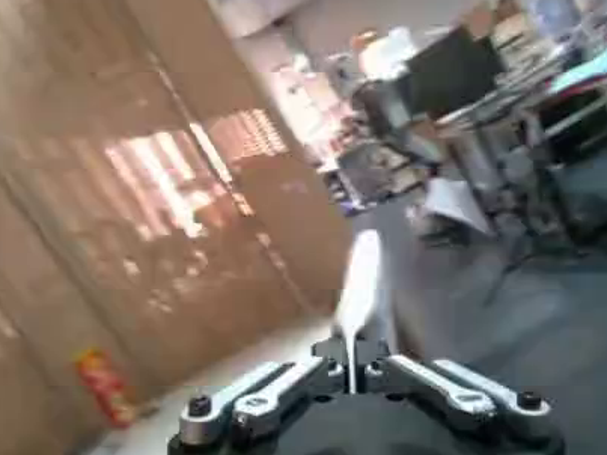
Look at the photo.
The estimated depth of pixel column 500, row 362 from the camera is 0.61 m.
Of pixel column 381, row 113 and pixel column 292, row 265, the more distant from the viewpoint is pixel column 381, row 113.
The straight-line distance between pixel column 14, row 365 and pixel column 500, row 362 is 1.30 m.
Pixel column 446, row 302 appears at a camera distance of 2.84 m.
